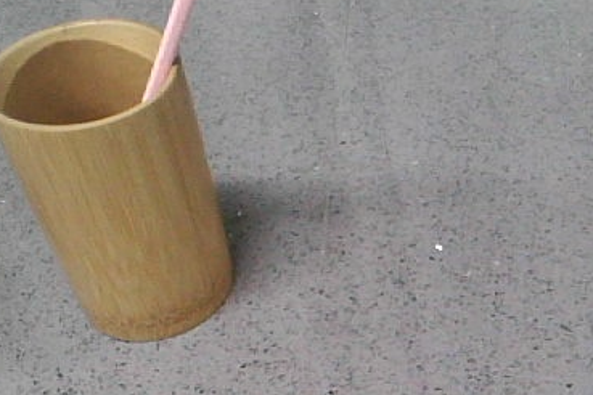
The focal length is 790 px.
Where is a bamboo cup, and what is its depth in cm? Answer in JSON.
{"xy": [113, 171], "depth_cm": 30.7}
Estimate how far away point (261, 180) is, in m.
0.47
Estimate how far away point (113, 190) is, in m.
0.31
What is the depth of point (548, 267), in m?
0.41
